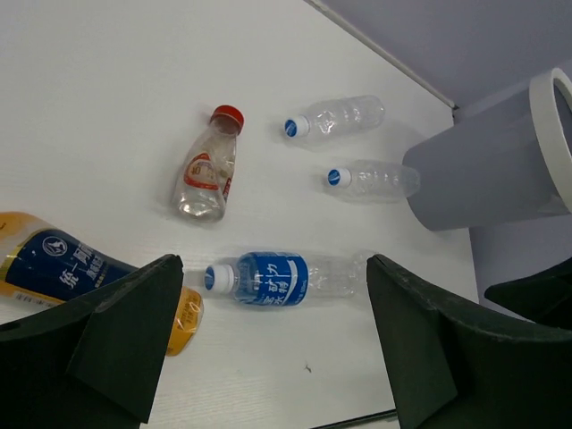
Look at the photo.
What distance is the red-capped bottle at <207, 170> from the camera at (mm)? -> 368 millimetres
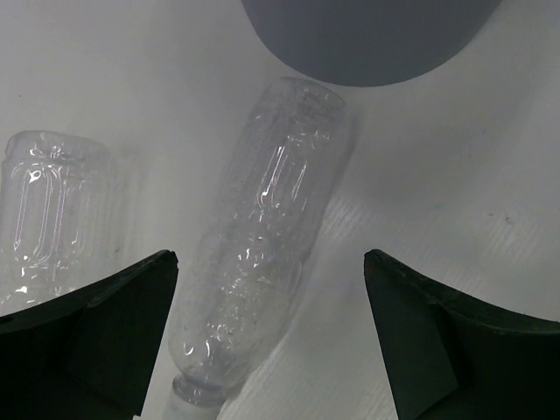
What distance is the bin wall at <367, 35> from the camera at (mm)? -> 190 millimetres
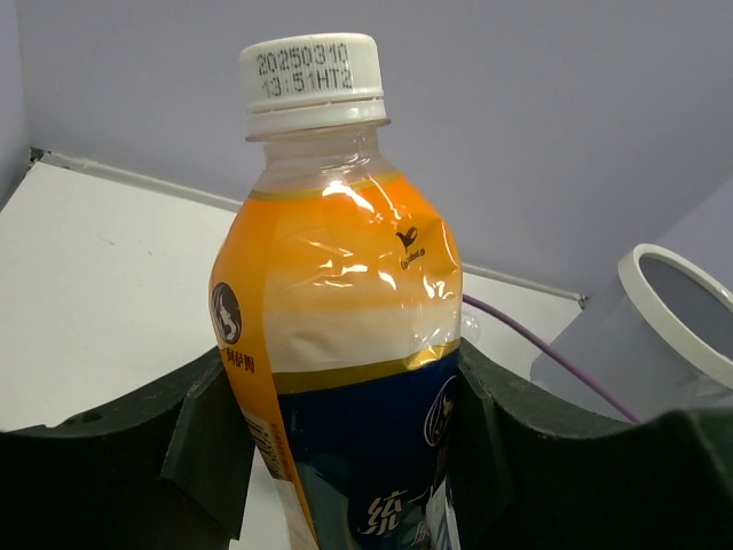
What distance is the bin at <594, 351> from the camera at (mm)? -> 678 millimetres
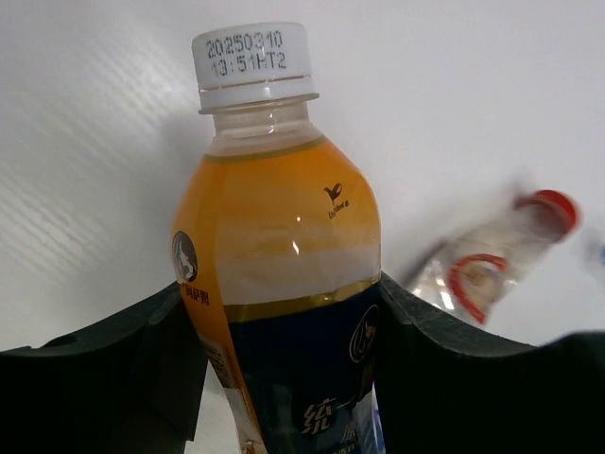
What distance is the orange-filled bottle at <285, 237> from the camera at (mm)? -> 82 millimetres
